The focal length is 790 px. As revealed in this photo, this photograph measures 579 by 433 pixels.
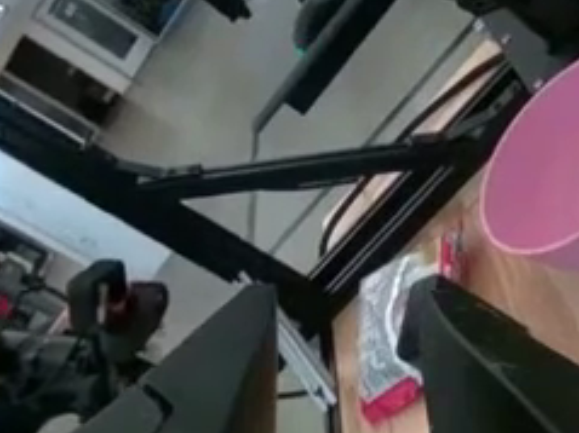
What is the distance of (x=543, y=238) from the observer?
1.687 feet

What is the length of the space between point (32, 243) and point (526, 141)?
14.111 feet

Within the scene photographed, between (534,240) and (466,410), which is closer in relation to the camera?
(466,410)

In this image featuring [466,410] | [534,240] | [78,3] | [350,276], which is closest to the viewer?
[466,410]

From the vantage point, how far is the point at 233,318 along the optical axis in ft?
0.303

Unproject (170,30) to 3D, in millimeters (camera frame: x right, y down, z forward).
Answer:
(-752, -1179, 4922)

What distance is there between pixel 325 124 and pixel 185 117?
154.1cm

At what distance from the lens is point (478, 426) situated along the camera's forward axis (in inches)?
3.25

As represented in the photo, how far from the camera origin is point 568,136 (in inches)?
21.07

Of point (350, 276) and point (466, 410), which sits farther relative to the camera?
point (350, 276)

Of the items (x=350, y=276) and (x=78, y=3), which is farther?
(x=78, y=3)

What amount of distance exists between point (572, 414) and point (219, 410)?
0.031 m

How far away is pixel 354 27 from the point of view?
1.110 meters

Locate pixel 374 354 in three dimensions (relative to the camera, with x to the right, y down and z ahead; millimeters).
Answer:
(66, 108, 622)

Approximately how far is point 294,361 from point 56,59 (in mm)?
4435

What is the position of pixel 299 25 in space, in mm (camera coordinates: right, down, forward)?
(14, -283, 1153)

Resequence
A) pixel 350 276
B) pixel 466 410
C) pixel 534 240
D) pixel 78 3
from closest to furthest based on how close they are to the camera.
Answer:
pixel 466 410 < pixel 534 240 < pixel 350 276 < pixel 78 3

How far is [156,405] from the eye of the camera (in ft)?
0.233

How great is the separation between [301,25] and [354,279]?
0.514 meters

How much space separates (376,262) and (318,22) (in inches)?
19.36

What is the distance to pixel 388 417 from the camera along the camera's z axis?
622 millimetres

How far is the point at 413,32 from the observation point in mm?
3284

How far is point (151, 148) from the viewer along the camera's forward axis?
15.829ft
